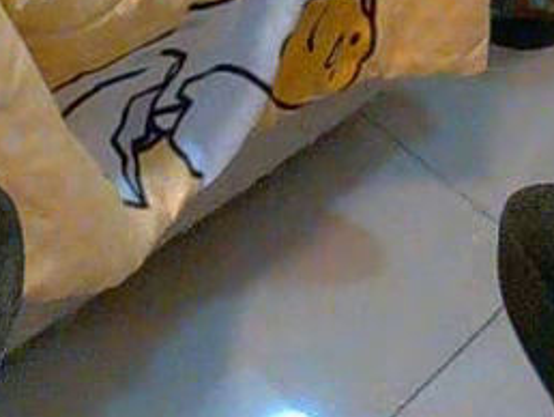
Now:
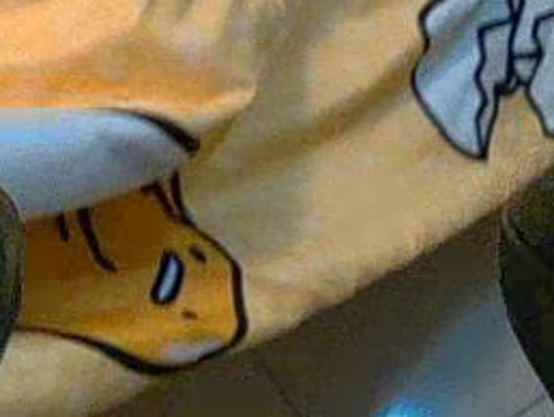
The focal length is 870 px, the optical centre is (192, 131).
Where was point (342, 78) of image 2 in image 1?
out of view
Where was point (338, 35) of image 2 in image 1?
out of view
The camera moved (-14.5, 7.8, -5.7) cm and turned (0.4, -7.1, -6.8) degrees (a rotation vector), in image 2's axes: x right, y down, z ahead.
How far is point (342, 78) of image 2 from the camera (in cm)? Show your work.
In image 1: out of view, so can't triangulate
Depth: about 47.6 cm
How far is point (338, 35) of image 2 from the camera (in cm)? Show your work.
In image 1: out of view, so can't triangulate
Depth: about 47.8 cm
